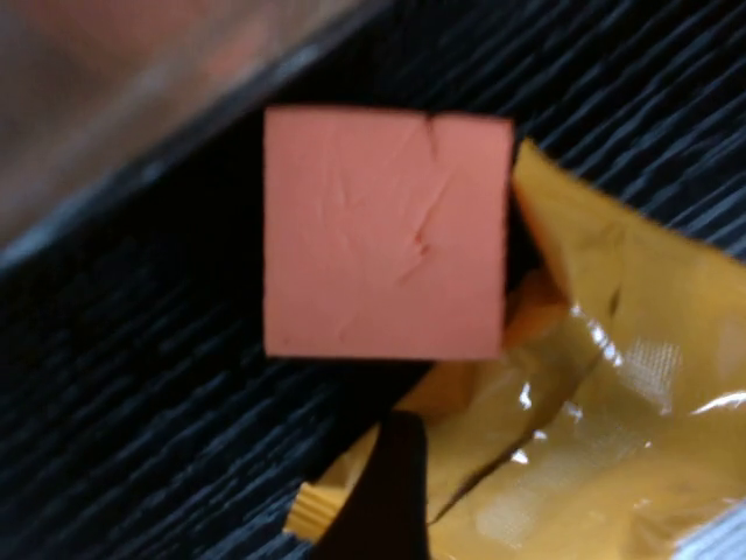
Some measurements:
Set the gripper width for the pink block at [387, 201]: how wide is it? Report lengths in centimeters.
3.8
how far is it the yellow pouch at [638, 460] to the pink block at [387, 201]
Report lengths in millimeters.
66
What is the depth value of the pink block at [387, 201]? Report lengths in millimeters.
111
